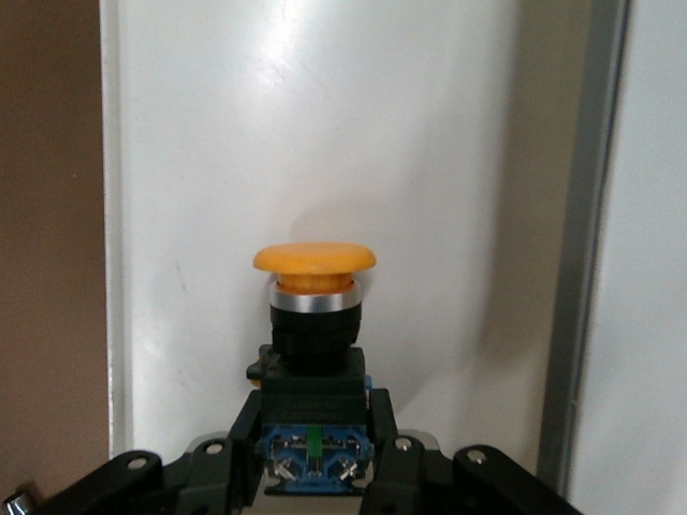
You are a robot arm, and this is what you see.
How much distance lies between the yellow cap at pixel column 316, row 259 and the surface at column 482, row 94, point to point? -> about 90 millimetres
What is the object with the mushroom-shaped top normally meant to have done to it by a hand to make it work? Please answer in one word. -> Pressing
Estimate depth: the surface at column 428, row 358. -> about 169 millimetres
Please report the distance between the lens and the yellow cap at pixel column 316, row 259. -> about 125 millimetres
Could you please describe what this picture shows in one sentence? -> A black gripper holds a push-button switch with a yellow-orange mushroom-shaped top, a silver ring and a black and blue base, in front of a shiny white surface with a brown area to the left.
